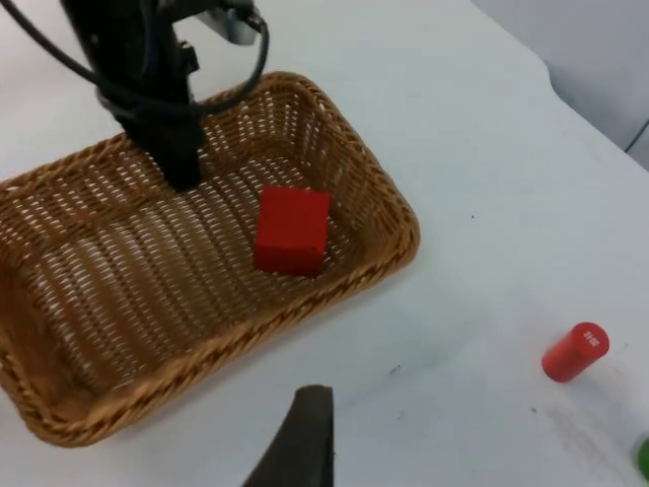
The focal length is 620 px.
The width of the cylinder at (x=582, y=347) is 0.027 m.
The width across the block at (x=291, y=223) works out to 0.055 m.
